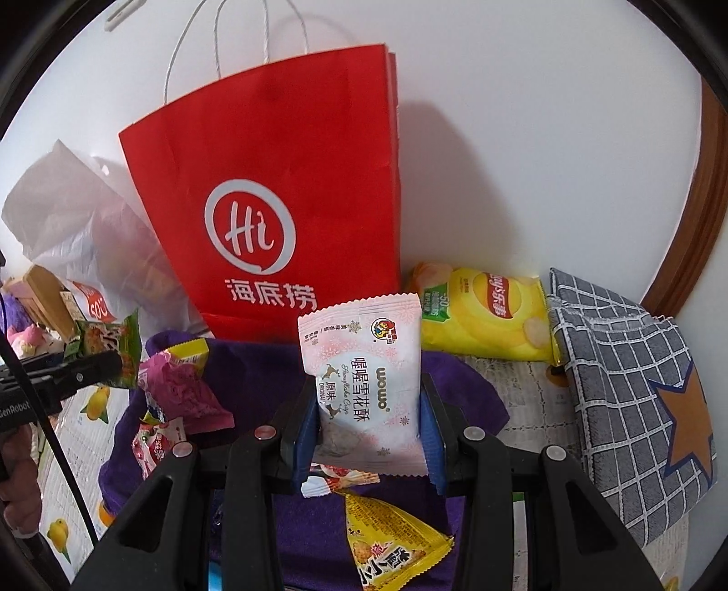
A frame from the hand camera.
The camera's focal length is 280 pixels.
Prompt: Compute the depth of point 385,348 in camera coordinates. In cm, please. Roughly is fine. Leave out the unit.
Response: 11

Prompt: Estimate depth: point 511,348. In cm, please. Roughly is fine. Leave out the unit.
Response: 26

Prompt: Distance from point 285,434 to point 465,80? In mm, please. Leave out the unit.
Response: 301

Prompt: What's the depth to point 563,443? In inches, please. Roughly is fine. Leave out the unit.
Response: 8

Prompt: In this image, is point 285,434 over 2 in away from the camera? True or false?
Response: true

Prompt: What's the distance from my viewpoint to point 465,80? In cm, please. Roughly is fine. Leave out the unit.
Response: 19

